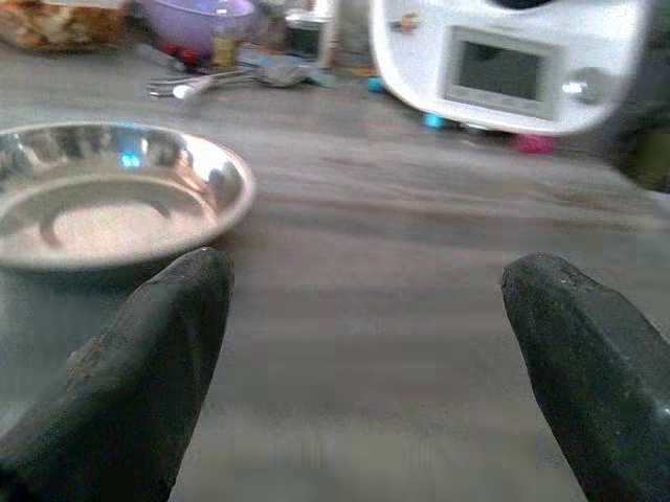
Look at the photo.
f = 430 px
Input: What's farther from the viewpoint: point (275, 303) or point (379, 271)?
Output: point (379, 271)
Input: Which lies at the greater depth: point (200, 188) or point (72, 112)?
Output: point (72, 112)
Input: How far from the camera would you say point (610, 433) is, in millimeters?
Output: 63mm
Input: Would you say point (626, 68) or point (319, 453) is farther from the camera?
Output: point (626, 68)
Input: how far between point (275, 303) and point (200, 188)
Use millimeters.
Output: 89mm
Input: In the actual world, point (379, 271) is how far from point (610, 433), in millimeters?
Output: 148mm
